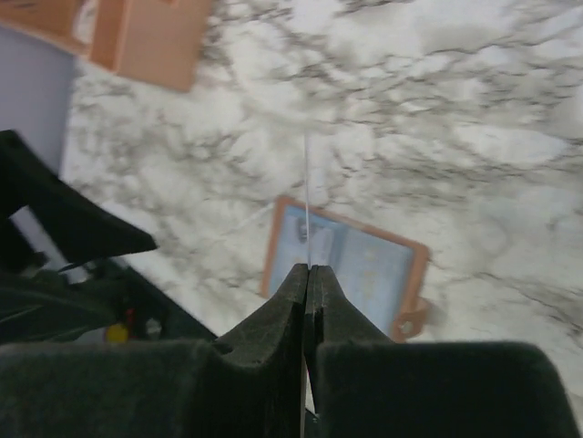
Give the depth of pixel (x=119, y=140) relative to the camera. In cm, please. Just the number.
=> 58.2
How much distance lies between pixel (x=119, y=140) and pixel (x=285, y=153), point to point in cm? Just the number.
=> 30.8
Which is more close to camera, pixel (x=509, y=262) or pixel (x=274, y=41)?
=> pixel (x=509, y=262)
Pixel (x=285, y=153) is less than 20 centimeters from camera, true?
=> No
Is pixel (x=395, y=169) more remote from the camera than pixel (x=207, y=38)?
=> No
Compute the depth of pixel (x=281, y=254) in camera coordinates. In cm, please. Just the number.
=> 39.7
